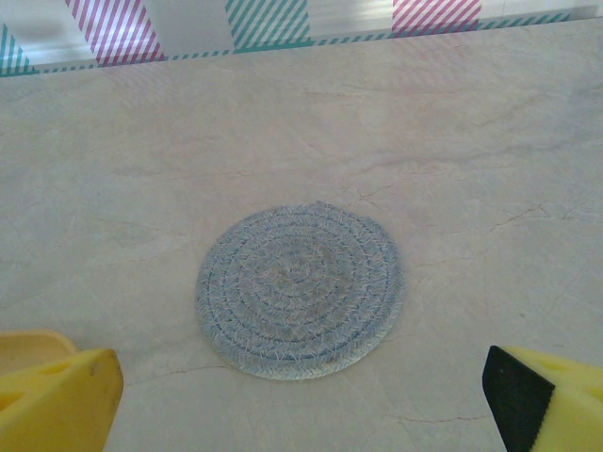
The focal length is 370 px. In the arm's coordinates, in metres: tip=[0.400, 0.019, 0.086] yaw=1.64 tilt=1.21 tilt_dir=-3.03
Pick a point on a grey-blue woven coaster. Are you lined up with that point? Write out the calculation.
Grey-blue woven coaster: at (299, 290)
Where the gripper would land if lowered vertically: (323, 439)
Gap right in the picture ≈ -0.009 m
Gap up in the picture ≈ 0.069 m
Picture right, in the arm's axes = (cos(yaw), sin(yaw)) = (cos(1.64), sin(1.64)) = (-0.069, 0.998)
Picture up, in the arm's axes = (-sin(yaw), cos(yaw)) = (-0.998, -0.069)
Move = gap right × picture right + gap up × picture up = -0.009 × (-0.069, 0.998) + 0.069 × (-0.998, -0.069) = (-0.068, -0.014) m
New position = tip + move = (0.400, 0.019) + (-0.068, -0.014) = (0.332, 0.005) m
Length of the move = √((-0.068)² + (-0.014)²) = 0.069 m
Lined up (within 0.02 m)? 0.069 ≥ 0.02, so no
